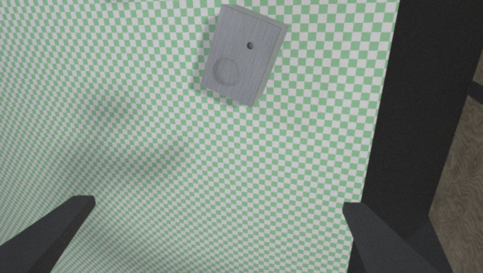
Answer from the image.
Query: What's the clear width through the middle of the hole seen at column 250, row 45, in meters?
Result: 0.008
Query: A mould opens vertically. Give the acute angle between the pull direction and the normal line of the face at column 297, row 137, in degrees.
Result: 0
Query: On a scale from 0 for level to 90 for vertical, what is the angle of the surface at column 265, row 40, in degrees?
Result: 0
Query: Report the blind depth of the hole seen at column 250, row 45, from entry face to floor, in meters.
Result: 0.009
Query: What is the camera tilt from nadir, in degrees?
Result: 30
